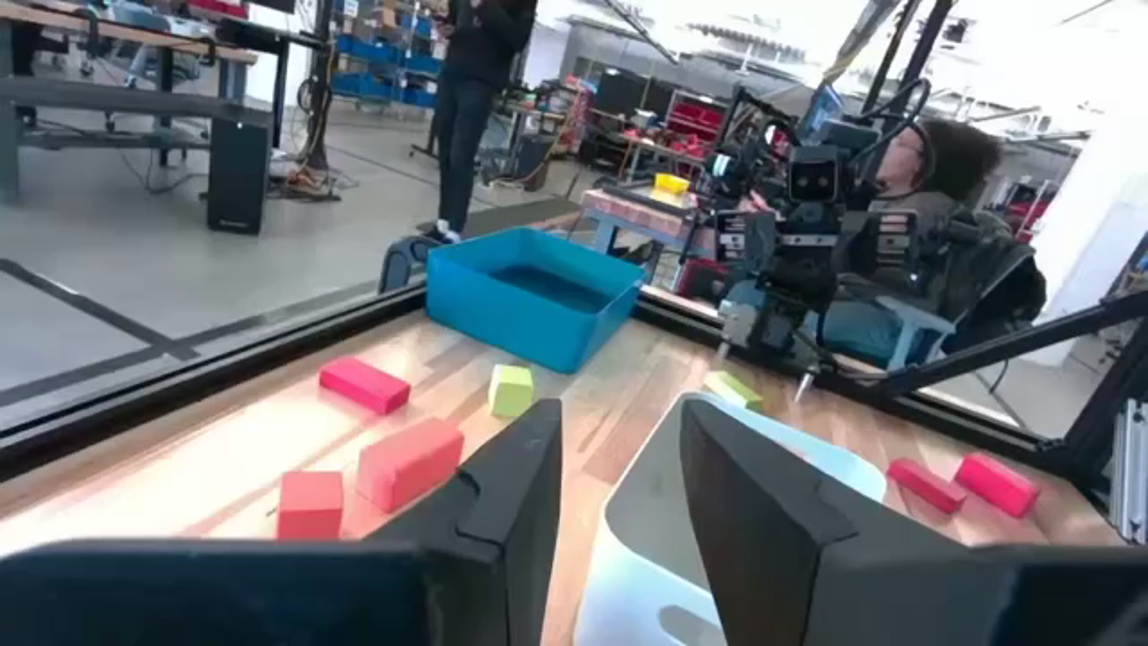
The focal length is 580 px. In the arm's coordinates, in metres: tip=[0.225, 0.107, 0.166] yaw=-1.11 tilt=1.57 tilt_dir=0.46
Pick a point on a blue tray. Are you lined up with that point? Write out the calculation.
Blue tray: at (560, 311)
Spot straight below the gripper: below the picture
Gap right in the picture: about 0.003 m
Gap up in the picture: about 0.418 m
Picture right, in the arm's axes = (cos(yaw), sin(yaw)) = (cos(-1.11), sin(-1.11)) = (0.445, -0.896)
Picture up, in the arm's axes = (-sin(yaw), cos(yaw)) = (0.896, 0.445)
Move = gap right * picture right + gap up * picture up = 0.003 * (0.445, -0.896) + 0.418 * (0.896, 0.445) = (0.376, 0.183) m
Target = tip + move = (0.225, 0.107) + (0.376, 0.183) = (0.601, 0.290) m
Length of the move = sqrt(0.376^2 + 0.183^2) = 0.418 m
Lined up (within 0.02 m)? 0.418 >= 0.02, so no
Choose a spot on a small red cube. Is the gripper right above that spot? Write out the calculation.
Small red cube: at (352, 377)
Spot straight below the gripper: below the picture
Gap right in the picture: about -0.140 m
Gap up in the picture: about 0.298 m
Picture right, in the arm's axes = (cos(yaw), sin(yaw)) = (cos(-1.11), sin(-1.11)) = (0.445, -0.896)
Picture up, in the arm's axes = (-sin(yaw), cos(yaw)) = (0.896, 0.445)
Move = gap right * picture right + gap up * picture up = -0.140 * (0.445, -0.896) + 0.298 * (0.896, 0.445) = (0.205, 0.258) m
Target = tip + move = (0.225, 0.107) + (0.205, 0.258) = (0.430, 0.365) m
Length of the move = sqrt(0.205^2 + 0.258^2) = 0.330 m
Lined up (within 0.02 m)? 0.330 >= 0.02, so no
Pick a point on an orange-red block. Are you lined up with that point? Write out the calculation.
Orange-red block: at (408, 463)
Spot straight below the gripper: below the picture
Gap right in the picture: about -0.071 m
Gap up in the picture: about 0.194 m
Picture right, in the arm's axes = (cos(yaw), sin(yaw)) = (cos(-1.11), sin(-1.11)) = (0.445, -0.896)
Picture up, in the arm's axes = (-sin(yaw), cos(yaw)) = (0.896, 0.445)
Move = gap right * picture right + gap up * picture up = -0.071 * (0.445, -0.896) + 0.194 * (0.896, 0.445) = (0.142, 0.150) m
Target = tip + move = (0.225, 0.107) + (0.142, 0.150) = (0.367, 0.257) m
Length of the move = sqrt(0.142^2 + 0.150^2) = 0.207 m
Lined up (within 0.02 m)? 0.207 >= 0.02, so no
